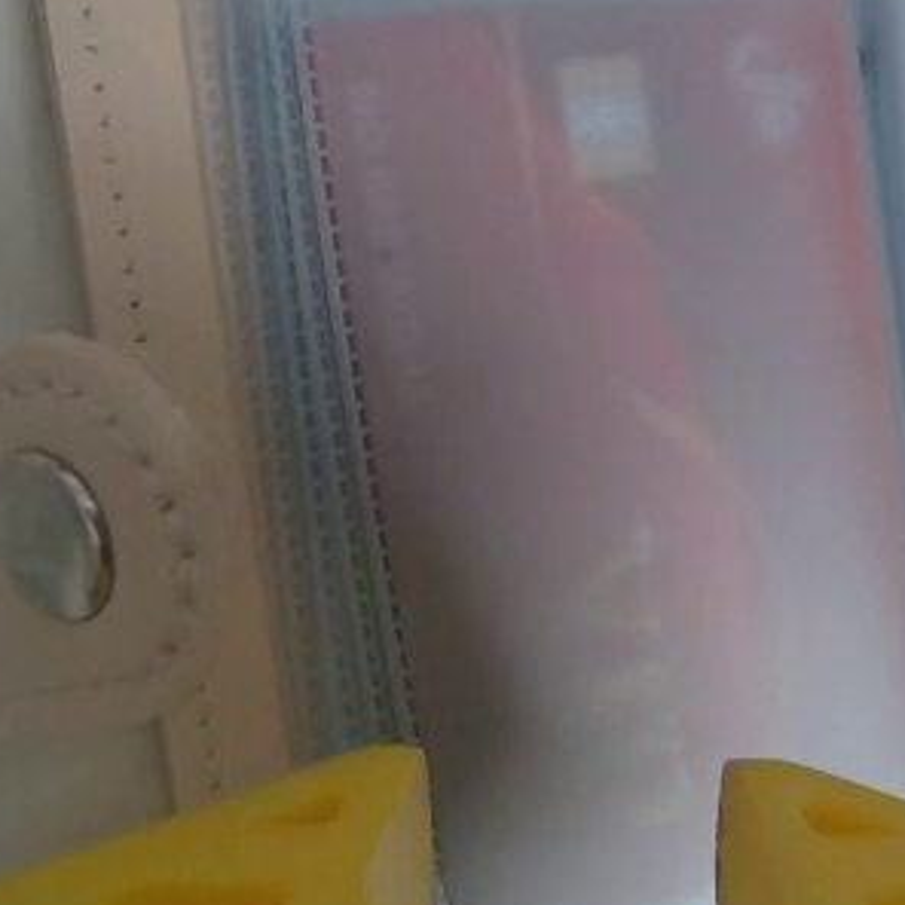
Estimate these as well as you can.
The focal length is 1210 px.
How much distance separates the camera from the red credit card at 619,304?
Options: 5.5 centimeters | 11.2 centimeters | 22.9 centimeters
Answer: 11.2 centimeters
